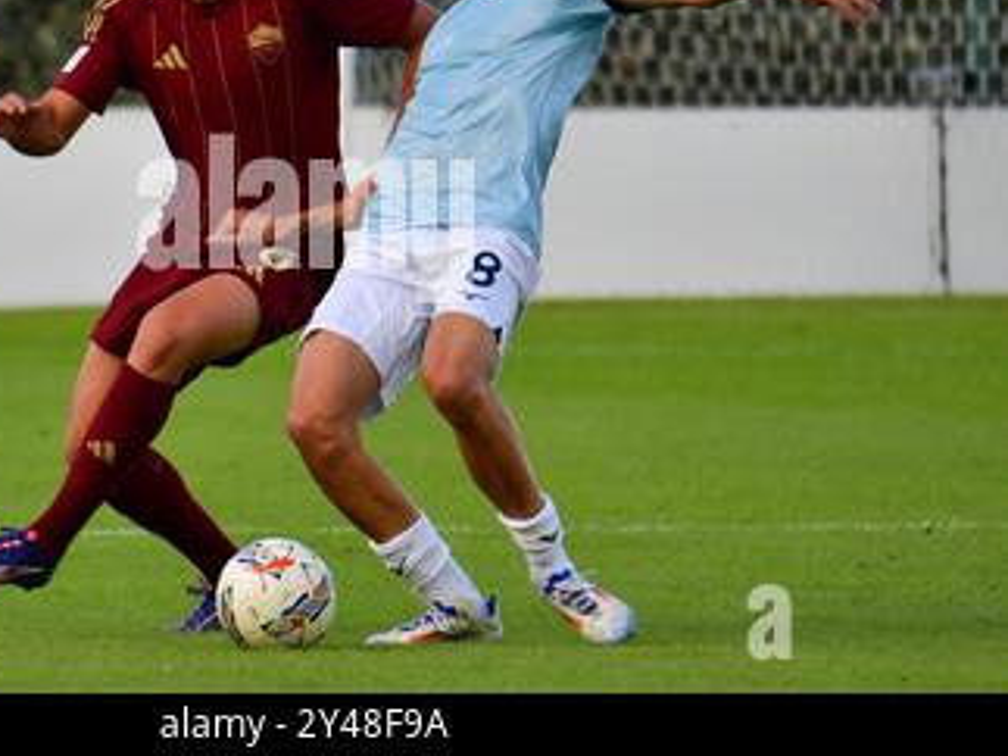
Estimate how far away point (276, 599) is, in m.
17.422
